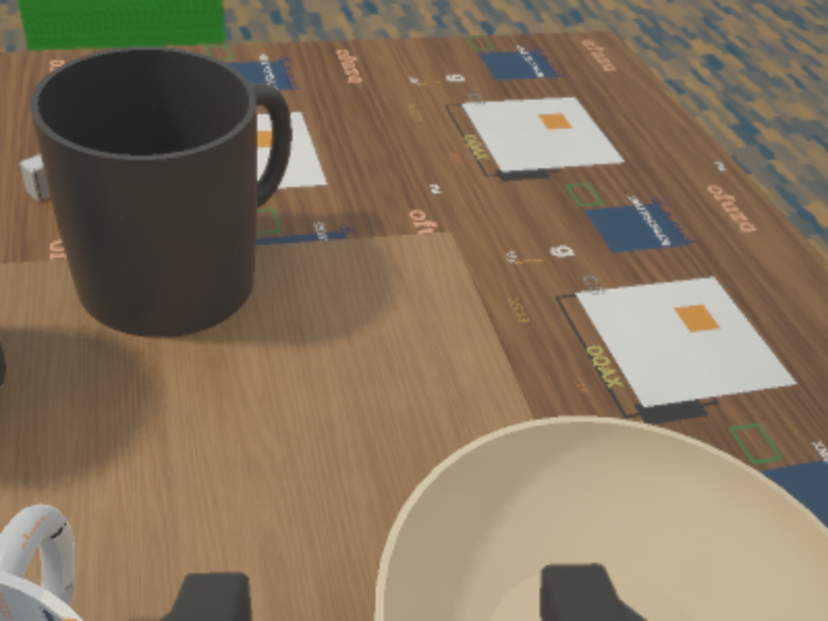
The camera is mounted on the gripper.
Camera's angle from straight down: 48 deg
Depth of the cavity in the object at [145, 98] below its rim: 3.5 inches
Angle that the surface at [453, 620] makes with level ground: 30 deg
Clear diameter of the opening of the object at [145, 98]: 3.2 inches
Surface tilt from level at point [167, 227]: 89 deg
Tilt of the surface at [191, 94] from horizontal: 90 deg
